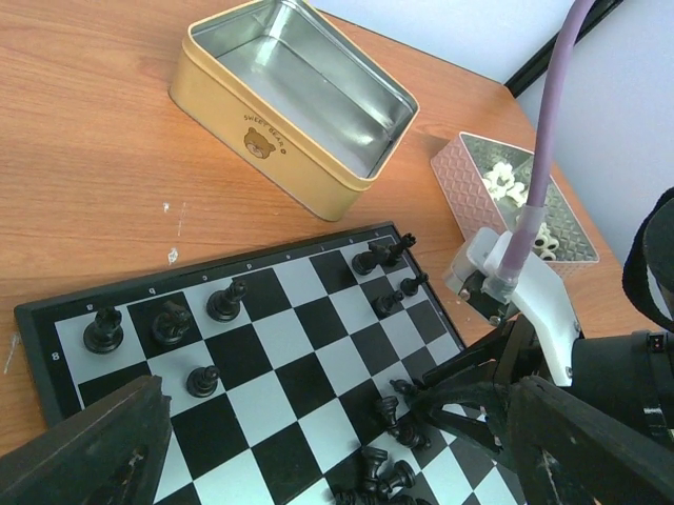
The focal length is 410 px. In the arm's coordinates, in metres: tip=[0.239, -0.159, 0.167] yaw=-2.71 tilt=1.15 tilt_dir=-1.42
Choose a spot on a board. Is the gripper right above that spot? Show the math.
Board: pixel (308, 357)
Where the gripper would land: (185, 481)
Offset right in the image ≈ 0.061 m
Offset up in the image ≈ 0.074 m
Image right, in the arm's axes = (cos(yaw), sin(yaw)) = (cos(-2.71), sin(-2.71)) = (-0.908, -0.418)
Image up, in the arm's axes = (-sin(yaw), cos(yaw)) = (0.418, -0.908)
Move = offset right × image right + offset up × image up = 0.061 × (-0.908, -0.418) + 0.074 × (0.418, -0.908) = (-0.024, -0.093) m
Target = tip + move = (0.239, -0.159) + (-0.024, -0.093) = (0.215, -0.252) m
Length of the move = √((-0.024)² + (-0.093)²) = 0.096 m
Lined up (within 0.02 m)? 0.096 ≥ 0.02, so no
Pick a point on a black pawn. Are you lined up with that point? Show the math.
Black pawn: pixel (103, 336)
Where the gripper would land: (185, 481)
Offset right in the image ≈ -0.054 m
Offset up in the image ≈ 0.055 m
Image right, in the arm's axes = (cos(yaw), sin(yaw)) = (cos(-2.71), sin(-2.71)) = (-0.908, -0.418)
Image up, in the arm's axes = (-sin(yaw), cos(yaw)) = (0.418, -0.908)
Move = offset right × image right + offset up × image up = -0.054 × (-0.908, -0.418) + 0.055 × (0.418, -0.908) = (0.072, -0.027) m
Target = tip + move = (0.239, -0.159) + (0.072, -0.027) = (0.311, -0.186) m
Length of the move = √(0.072² + (-0.027)²) = 0.077 m
Lined up (within 0.02 m)? 0.077 ≥ 0.02, so no
